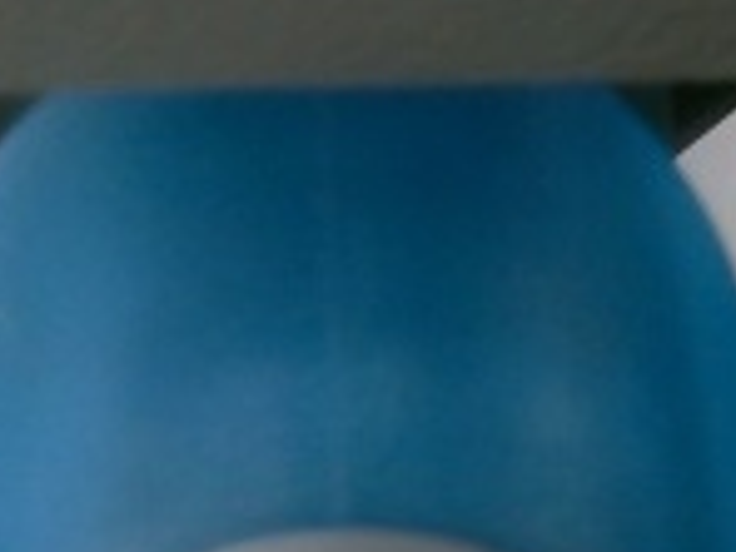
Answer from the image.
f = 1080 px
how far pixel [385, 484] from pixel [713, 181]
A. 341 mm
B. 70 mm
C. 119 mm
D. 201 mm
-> D
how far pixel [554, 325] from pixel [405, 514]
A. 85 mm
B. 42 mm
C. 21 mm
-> C
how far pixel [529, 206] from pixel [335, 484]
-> 26 mm
